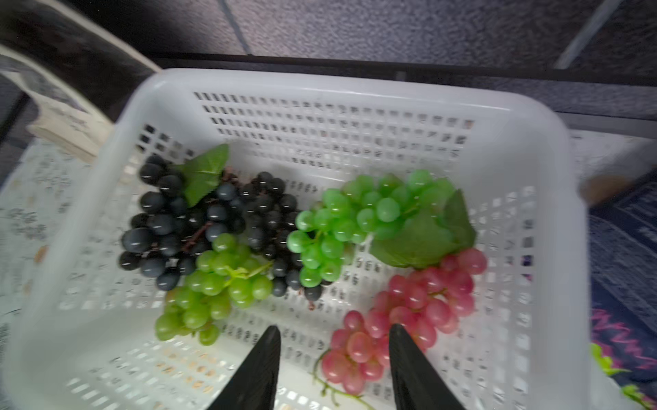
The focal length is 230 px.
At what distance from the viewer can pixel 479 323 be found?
0.539 ft

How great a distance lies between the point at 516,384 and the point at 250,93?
0.27 m

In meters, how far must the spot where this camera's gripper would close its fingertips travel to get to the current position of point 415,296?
0.10

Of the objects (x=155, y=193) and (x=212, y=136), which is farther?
(x=212, y=136)

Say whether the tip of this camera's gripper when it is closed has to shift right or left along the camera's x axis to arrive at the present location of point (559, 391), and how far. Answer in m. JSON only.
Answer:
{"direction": "right", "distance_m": 0.105}

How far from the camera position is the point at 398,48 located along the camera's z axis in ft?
0.84

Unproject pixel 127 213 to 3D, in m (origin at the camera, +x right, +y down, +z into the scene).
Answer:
(-0.189, 0.006, 0.213)

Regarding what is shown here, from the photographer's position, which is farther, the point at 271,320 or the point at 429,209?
the point at 271,320

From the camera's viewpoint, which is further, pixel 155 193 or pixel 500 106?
pixel 155 193

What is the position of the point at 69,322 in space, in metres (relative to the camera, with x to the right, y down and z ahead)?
(-0.213, 0.088, 0.187)

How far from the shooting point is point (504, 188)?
169 mm

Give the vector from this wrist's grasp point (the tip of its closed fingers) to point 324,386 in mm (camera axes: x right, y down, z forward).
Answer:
(-6, 94, 103)

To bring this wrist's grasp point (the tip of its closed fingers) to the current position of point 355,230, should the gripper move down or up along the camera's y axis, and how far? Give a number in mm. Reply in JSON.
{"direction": "up", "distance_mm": 32}

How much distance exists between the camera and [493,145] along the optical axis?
0.568 ft

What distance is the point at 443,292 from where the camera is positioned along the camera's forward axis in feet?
0.56

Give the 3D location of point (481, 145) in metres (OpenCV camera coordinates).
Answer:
(0.118, -0.045, 0.180)

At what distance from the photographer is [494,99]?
0.15 meters

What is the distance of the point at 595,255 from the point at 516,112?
12.4 centimetres

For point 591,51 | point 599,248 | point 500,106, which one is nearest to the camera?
point 500,106

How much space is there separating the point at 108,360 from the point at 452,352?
0.28 m

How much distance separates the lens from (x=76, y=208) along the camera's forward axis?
0.622ft

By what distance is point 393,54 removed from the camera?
0.865ft

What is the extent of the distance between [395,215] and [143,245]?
20.3 centimetres

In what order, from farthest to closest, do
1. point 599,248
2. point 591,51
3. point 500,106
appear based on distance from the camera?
1. point 591,51
2. point 599,248
3. point 500,106

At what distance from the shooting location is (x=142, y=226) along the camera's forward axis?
199 mm

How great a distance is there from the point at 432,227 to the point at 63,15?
0.33 meters

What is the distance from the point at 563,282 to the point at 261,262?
0.693 ft
